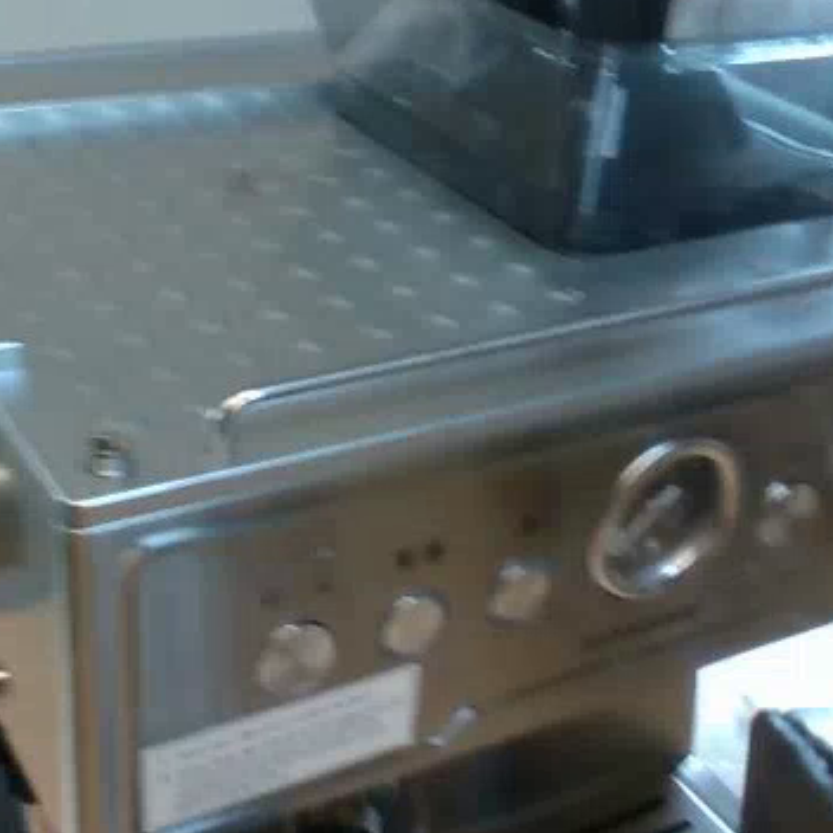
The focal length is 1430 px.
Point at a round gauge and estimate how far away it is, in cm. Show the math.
Location: (677, 502)
Edge pixels: (637, 596), (704, 440)
Apparent size = √((704 − 637)² + (596 − 440)²) = 170 px
True size ≈ 4.4 cm
Distance = focal length × true size / apparent size = 1430 × 4.4 / 170 = 37.0 cm
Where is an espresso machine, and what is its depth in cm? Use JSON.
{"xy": [346, 408], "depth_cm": 29.3}
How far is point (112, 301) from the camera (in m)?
0.334
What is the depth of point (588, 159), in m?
0.362
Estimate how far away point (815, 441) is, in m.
0.363
